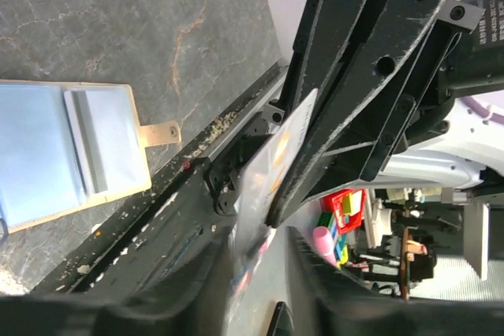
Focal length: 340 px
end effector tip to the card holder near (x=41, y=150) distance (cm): 20.0
